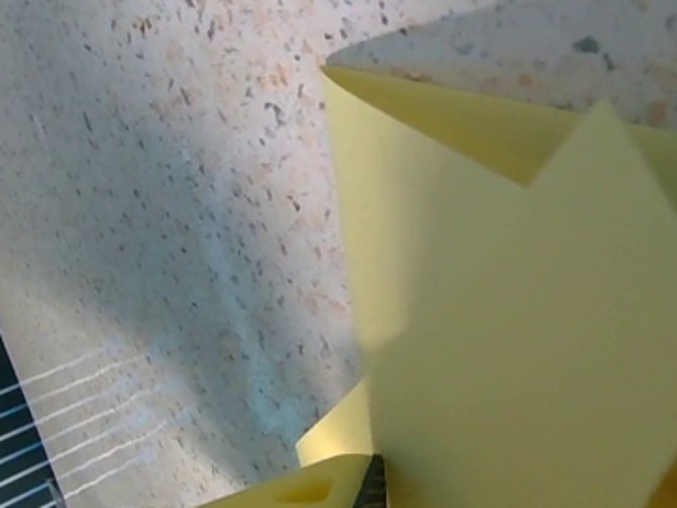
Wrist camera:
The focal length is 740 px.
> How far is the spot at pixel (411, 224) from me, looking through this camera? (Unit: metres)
0.093 metres
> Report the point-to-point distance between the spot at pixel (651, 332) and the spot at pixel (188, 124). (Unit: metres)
0.112 metres
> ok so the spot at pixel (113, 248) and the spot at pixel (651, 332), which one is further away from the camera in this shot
the spot at pixel (113, 248)
